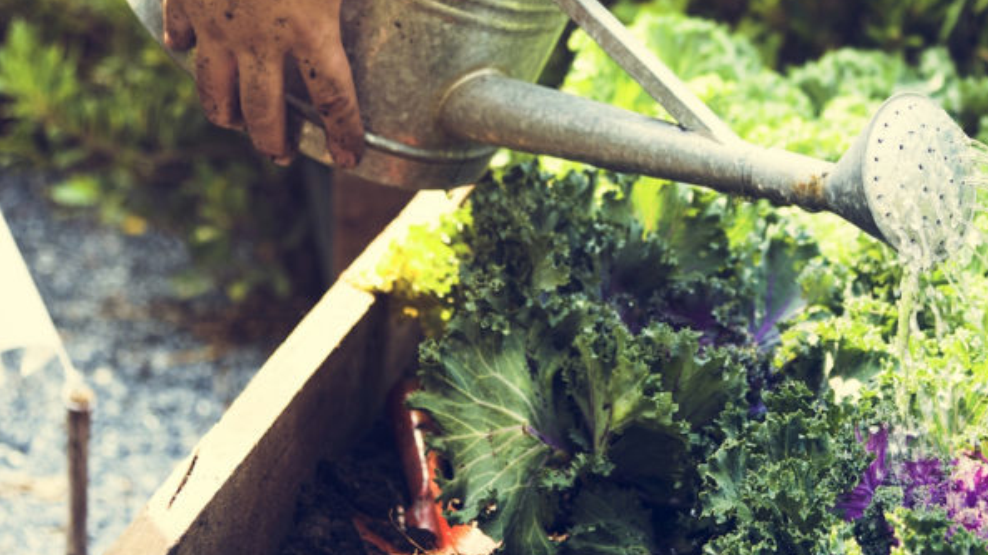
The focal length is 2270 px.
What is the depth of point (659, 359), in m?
1.317
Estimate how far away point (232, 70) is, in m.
1.256
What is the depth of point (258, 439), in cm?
134.1
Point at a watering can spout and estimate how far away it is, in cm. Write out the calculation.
Location: (852, 188)
Opposite edges: (438, 112), (970, 193)
Span in pixels = sqrt((970 - 438)**2 + (193 - 112)**2) = 538 px
Physical span ~ 28.5 cm
Depth = focal length * physical span / span in pixels = 2270 * 28.5 / 538 = 120.3 cm
